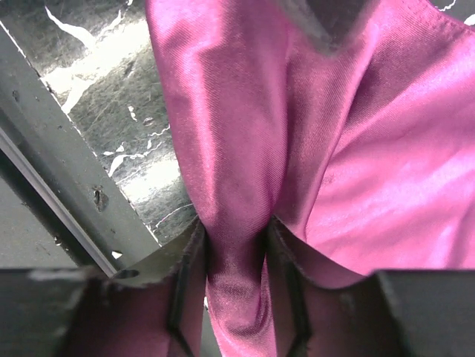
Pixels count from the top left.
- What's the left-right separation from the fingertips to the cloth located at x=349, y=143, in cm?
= 5.3 right
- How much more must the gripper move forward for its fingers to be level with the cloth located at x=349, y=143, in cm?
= 2.0
